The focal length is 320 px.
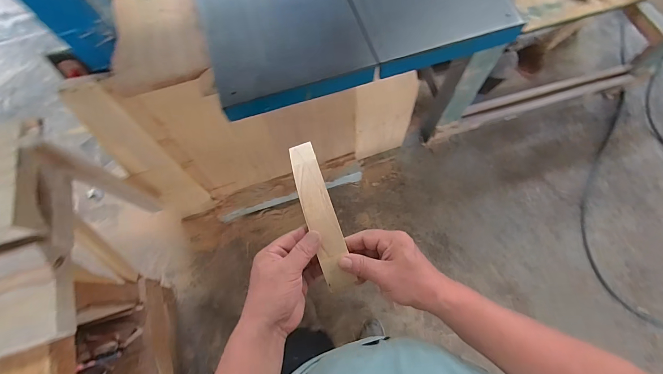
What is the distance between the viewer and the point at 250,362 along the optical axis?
0.33 m

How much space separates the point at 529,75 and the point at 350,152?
3.821 ft

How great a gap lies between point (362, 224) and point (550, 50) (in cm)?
138.9

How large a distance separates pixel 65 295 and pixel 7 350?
132 millimetres

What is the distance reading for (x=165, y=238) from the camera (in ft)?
4.50

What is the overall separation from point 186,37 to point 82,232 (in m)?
0.68

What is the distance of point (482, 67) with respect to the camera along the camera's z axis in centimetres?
108.1

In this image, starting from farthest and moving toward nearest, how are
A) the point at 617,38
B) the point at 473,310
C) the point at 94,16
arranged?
the point at 617,38 > the point at 94,16 > the point at 473,310

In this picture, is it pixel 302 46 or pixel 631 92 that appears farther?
pixel 631 92

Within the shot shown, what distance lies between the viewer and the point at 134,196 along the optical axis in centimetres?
108.1

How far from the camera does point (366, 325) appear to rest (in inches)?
49.64

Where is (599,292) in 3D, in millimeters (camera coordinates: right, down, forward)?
(1096, 428, 1316)

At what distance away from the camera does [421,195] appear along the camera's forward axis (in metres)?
1.51

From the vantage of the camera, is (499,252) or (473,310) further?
(499,252)

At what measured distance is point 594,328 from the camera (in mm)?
1269

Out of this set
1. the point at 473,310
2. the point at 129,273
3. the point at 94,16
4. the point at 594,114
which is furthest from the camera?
the point at 594,114

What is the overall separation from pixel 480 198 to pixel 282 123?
966 millimetres

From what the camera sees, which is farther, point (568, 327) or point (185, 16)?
point (568, 327)

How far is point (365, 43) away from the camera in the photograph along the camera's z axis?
2.258 feet

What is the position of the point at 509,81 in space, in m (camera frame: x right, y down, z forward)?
(0.887, -0.523, 1.608)

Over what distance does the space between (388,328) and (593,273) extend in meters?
0.90

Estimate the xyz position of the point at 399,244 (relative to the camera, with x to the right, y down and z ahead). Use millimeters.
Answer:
(81, 69, 386)

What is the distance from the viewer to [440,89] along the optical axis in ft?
4.30
